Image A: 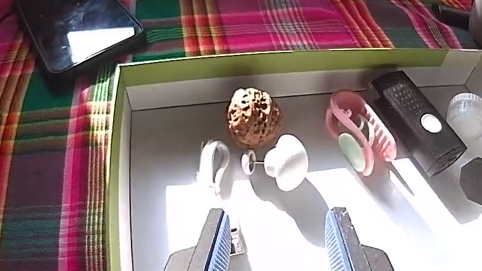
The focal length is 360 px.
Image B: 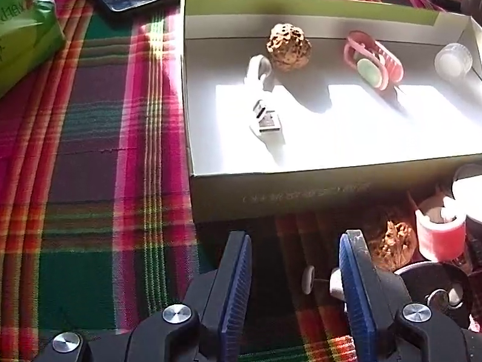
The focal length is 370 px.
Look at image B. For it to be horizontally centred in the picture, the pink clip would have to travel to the left.
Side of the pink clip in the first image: right.
